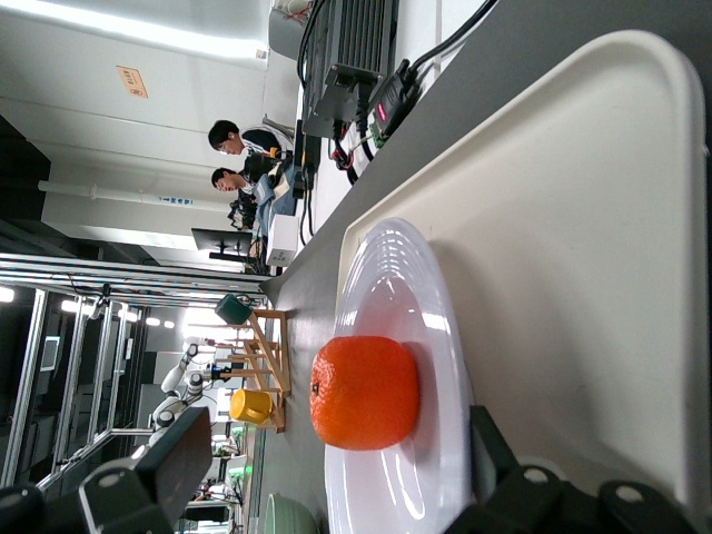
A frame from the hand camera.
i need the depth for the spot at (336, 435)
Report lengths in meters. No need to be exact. 0.22 m or so.
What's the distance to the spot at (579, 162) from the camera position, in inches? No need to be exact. The camera is 6 in from the spot at (579, 162).
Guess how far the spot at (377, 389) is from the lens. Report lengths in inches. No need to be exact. The depth is 9 in.
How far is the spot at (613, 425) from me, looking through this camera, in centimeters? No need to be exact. Roughly 12 cm.
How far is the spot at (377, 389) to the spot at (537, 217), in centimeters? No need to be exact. Roughly 11 cm.
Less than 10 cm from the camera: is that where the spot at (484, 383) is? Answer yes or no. no
